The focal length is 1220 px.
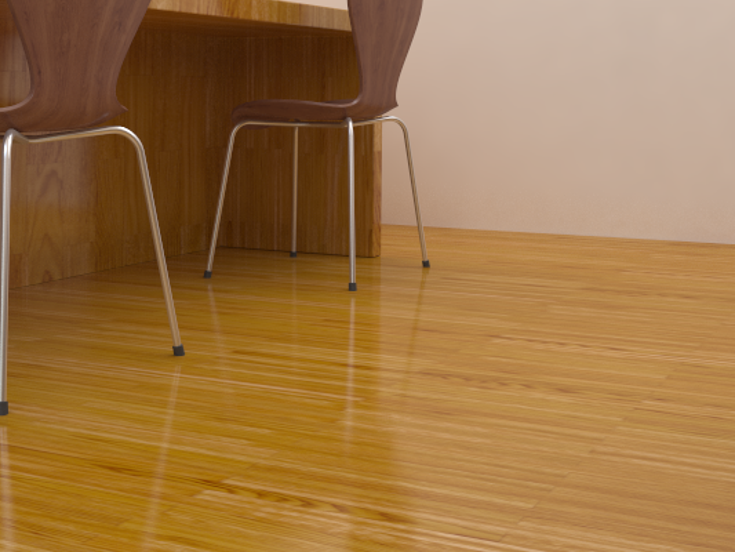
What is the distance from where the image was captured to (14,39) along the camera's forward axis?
2.46 metres

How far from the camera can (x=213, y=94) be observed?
3.17 meters

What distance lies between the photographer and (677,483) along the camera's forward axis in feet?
4.35

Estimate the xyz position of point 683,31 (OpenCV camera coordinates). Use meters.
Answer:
(0.88, -0.68, 3.44)

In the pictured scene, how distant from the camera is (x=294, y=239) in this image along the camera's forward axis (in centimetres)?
306

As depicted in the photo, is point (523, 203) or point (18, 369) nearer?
point (18, 369)

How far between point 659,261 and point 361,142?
2.60ft

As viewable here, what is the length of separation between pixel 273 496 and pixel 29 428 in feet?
1.28

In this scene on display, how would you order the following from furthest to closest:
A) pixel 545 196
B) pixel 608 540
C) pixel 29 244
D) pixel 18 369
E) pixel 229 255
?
pixel 545 196 → pixel 229 255 → pixel 29 244 → pixel 18 369 → pixel 608 540

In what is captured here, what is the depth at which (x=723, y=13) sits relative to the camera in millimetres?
3387

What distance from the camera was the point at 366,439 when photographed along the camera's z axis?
147 cm

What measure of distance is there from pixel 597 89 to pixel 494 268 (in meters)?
0.90

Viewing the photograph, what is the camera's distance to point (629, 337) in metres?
2.11

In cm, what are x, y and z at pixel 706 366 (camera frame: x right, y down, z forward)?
(51, 13, 190)

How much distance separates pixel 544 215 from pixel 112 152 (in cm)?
142

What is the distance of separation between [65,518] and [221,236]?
2114mm

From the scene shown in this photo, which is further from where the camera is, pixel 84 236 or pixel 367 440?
pixel 84 236

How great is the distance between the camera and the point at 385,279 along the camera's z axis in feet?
8.95

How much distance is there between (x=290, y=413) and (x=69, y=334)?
0.63 metres

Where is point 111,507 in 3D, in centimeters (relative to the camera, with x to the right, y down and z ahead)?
(-25, 23, 121)

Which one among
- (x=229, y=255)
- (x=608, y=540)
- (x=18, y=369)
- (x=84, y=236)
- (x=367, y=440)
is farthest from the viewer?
(x=229, y=255)

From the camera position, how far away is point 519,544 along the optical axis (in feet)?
3.74

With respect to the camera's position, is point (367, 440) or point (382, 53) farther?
point (382, 53)
